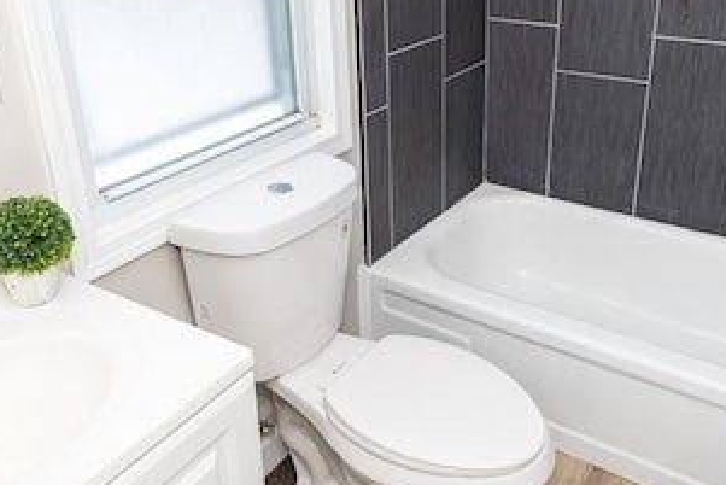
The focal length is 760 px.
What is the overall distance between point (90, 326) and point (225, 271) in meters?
0.37

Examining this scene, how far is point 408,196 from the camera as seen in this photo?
2.18m

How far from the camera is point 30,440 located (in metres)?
1.09

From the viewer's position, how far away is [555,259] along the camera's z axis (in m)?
2.49

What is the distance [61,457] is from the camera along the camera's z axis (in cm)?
94

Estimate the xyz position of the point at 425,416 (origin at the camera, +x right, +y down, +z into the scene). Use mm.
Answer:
(130, 344, 1546)

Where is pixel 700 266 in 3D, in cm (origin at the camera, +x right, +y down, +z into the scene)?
(101, 7, 222)

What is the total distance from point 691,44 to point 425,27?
74 cm

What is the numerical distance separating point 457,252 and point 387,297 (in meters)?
0.38

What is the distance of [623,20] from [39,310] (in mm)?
1685

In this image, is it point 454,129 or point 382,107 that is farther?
point 454,129

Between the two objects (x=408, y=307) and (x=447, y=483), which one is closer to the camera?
(x=447, y=483)

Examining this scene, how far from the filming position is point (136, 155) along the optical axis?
1.53 metres

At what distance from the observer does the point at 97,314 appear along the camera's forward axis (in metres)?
1.19

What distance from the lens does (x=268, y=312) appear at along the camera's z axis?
1552mm

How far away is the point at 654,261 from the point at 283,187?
4.27 feet

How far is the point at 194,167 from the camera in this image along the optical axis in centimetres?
158

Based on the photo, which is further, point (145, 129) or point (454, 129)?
point (454, 129)

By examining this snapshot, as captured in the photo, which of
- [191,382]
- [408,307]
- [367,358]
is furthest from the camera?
[408,307]

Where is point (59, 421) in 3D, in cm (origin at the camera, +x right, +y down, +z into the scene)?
(-41, 24, 109)

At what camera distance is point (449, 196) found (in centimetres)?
239

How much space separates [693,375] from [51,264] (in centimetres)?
136

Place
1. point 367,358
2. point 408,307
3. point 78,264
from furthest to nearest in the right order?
1. point 408,307
2. point 367,358
3. point 78,264
